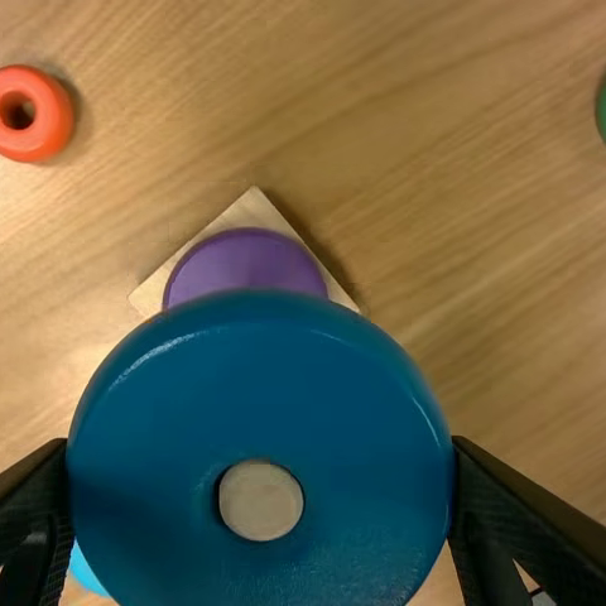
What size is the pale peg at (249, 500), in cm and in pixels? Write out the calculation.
Real size ≈ 1.4 cm
Opposite edges: (219, 500), (303, 500)
Apparent size = 303 − 219 = 84 px
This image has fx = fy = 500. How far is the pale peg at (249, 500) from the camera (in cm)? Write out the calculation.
Distance = focal length × real size / apparent size = 500 × 1.4 / 84 = 8.3 cm
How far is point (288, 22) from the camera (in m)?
0.24
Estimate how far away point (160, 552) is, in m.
0.08
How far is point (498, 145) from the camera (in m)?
0.25
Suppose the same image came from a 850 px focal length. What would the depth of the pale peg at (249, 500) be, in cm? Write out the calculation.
Distance = focal length × real size / apparent size = 850 × 1.4 / 84 = 14.2 cm
